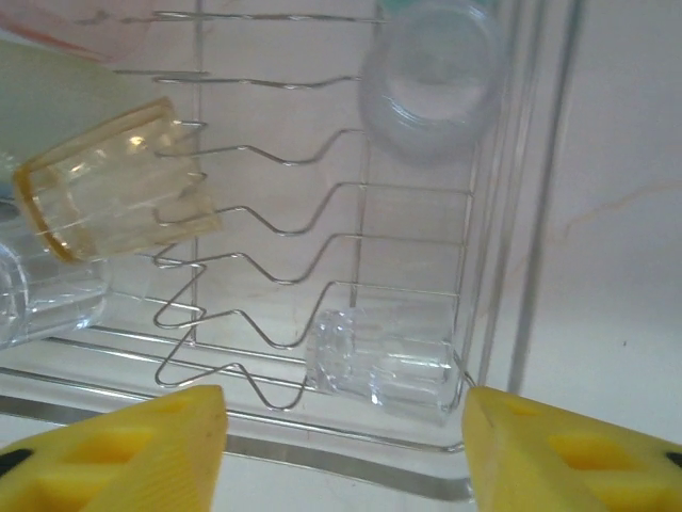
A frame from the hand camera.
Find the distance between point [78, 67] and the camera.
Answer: ~0.297m
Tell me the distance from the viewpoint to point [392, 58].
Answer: ~0.161m
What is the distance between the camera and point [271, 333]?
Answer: ~0.306m
